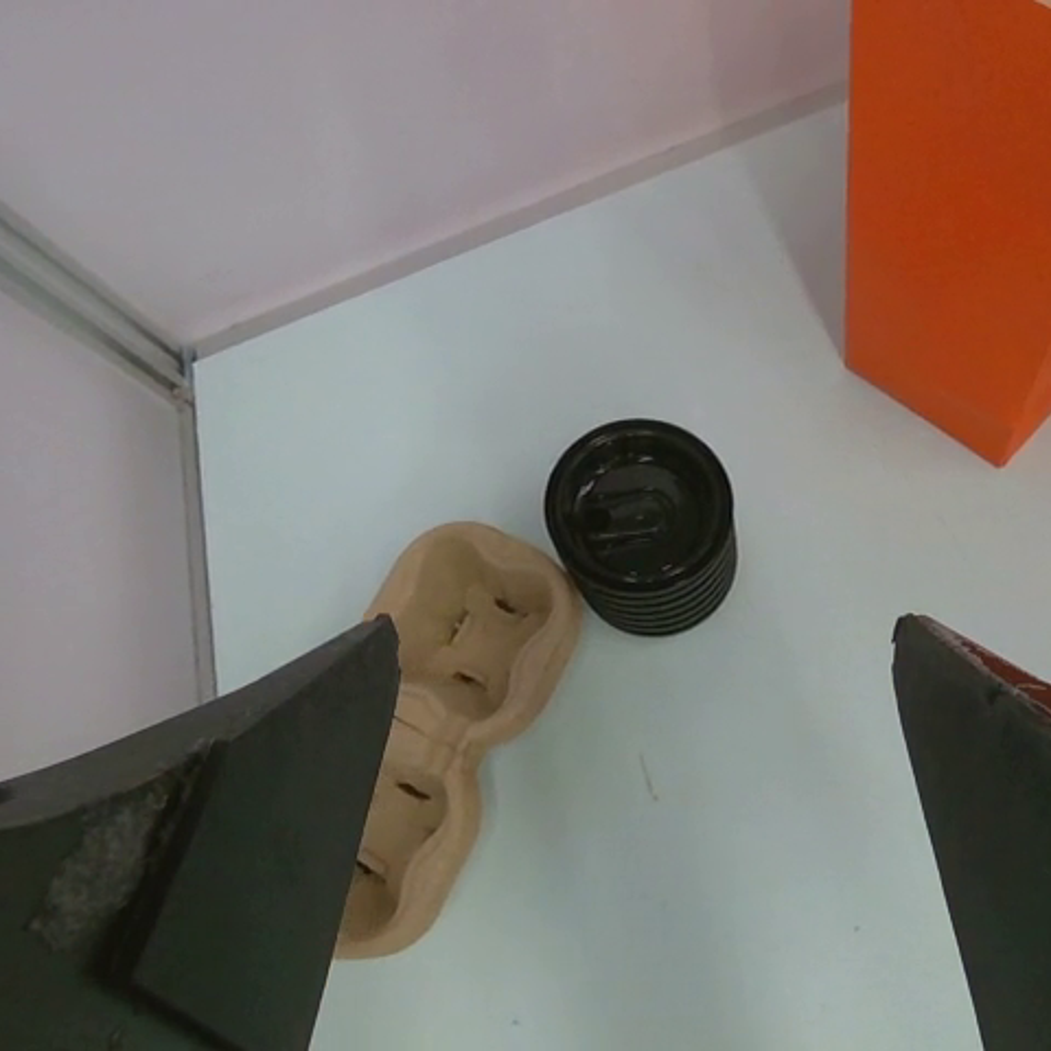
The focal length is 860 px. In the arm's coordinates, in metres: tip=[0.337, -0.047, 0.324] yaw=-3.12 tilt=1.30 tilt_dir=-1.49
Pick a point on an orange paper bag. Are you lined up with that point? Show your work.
Orange paper bag: pixel (1045, 158)
Going straight down, the gripper lands at: (786, 806)
Error right in the picture ≈ 0.117 m
Error up in the picture ≈ 0.186 m
Picture right, in the arm's axes = (cos(yaw), sin(yaw)) = (cos(-3.12), sin(-3.12)) = (-1.000, -0.022)
Picture up, in the arm's axes = (-sin(yaw), cos(yaw)) = (0.022, -1.000)
Move = error right × picture right + error up × picture up = 0.117 × (-1.000, -0.022) + 0.186 × (0.022, -1.000) = (-0.113, -0.189) m
Target = tip + move = (0.337, -0.047) + (-0.113, -0.189) = (0.224, -0.236) m
Length of the move = √((-0.113)² + (-0.189)²) = 0.220 m
Lined up (within 0.02 m)? 0.220 ≥ 0.02, so no
